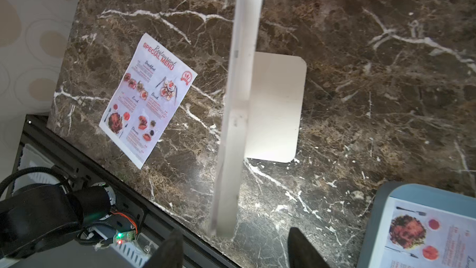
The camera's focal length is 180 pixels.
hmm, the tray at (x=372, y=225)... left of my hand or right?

The tray at (x=372, y=225)? right.

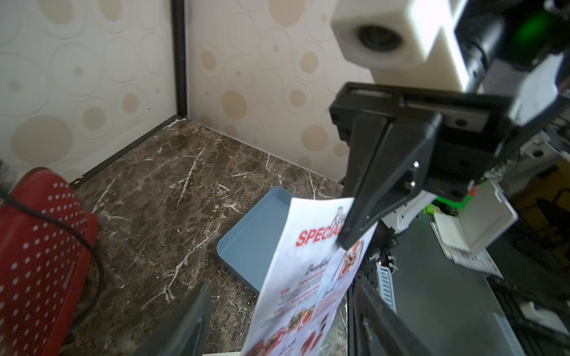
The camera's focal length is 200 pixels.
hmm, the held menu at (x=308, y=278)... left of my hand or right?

The held menu at (x=308, y=278)? right.

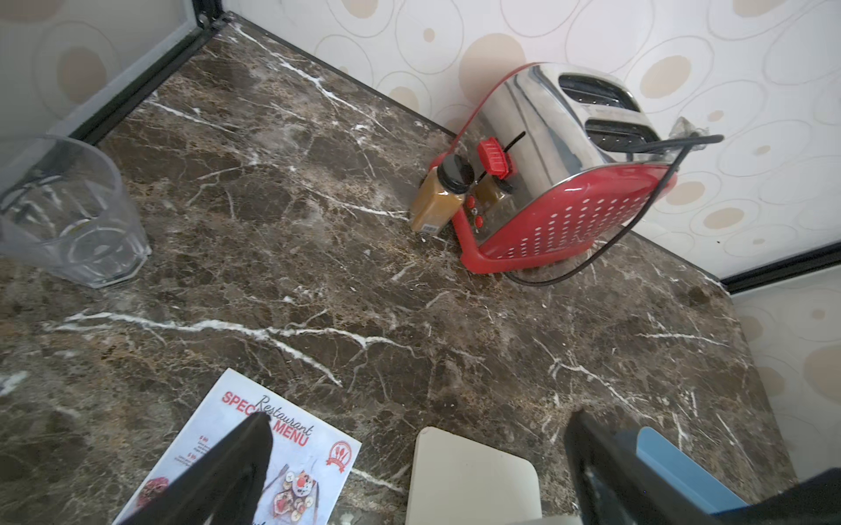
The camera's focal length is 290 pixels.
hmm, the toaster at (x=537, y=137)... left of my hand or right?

The toaster at (x=537, y=137)? right.

